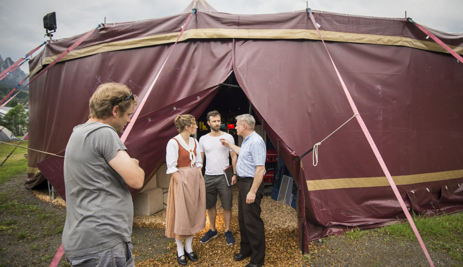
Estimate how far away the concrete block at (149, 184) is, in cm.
366.0
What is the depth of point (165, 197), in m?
3.848
